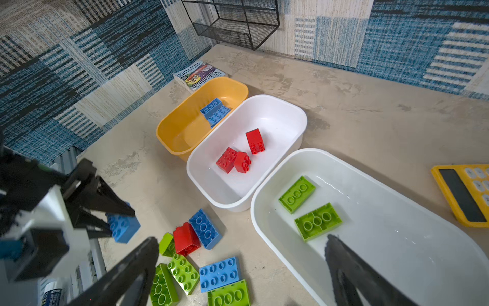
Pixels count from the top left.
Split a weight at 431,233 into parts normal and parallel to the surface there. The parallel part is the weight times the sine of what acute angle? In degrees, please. 84
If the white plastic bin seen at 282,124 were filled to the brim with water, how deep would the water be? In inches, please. 2.5
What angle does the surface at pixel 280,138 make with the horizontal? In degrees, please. 2
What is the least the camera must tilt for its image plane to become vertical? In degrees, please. 52
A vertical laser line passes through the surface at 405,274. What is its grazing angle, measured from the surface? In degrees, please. 88
